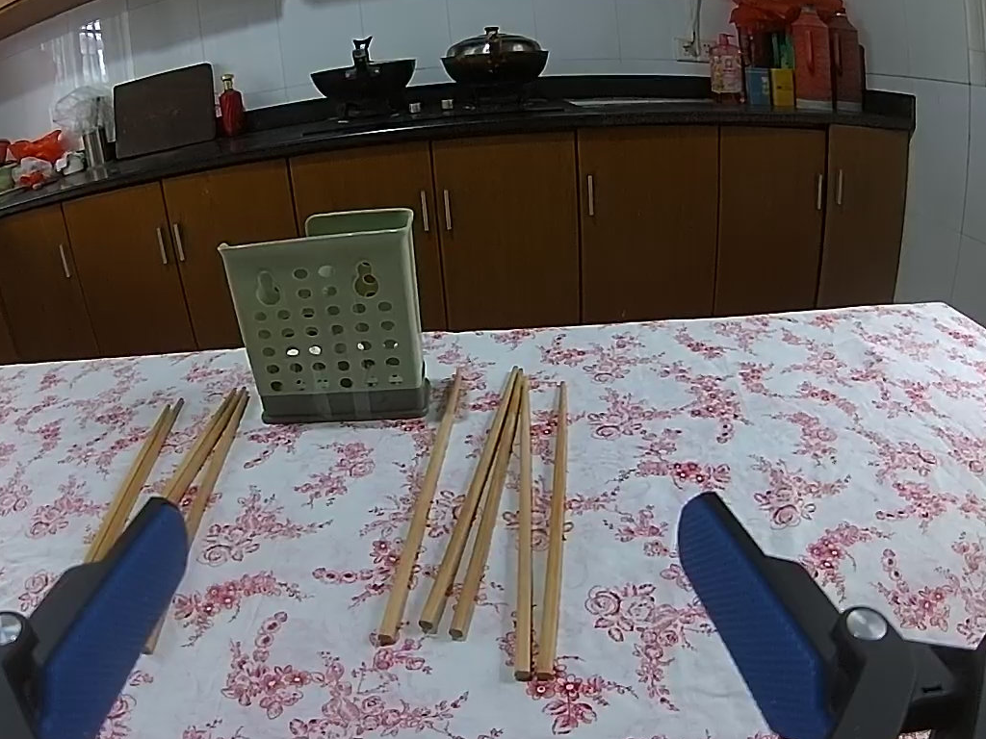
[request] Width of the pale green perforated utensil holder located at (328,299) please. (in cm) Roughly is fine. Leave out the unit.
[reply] 13
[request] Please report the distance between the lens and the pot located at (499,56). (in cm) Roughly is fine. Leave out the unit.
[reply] 153
